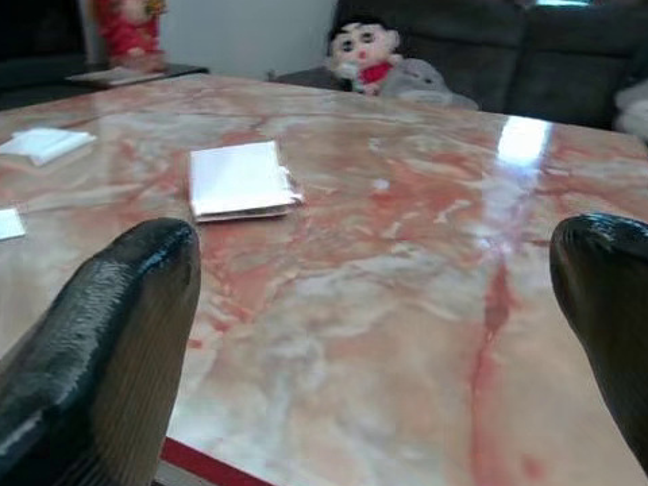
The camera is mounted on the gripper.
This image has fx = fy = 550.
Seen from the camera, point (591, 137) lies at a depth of 0.855 metres.
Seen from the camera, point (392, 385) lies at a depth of 0.294 metres.
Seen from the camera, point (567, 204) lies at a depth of 0.567 metres.
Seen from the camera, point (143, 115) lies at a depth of 0.806 metres.
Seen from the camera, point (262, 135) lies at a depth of 0.734 metres.
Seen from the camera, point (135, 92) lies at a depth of 0.945 metres.
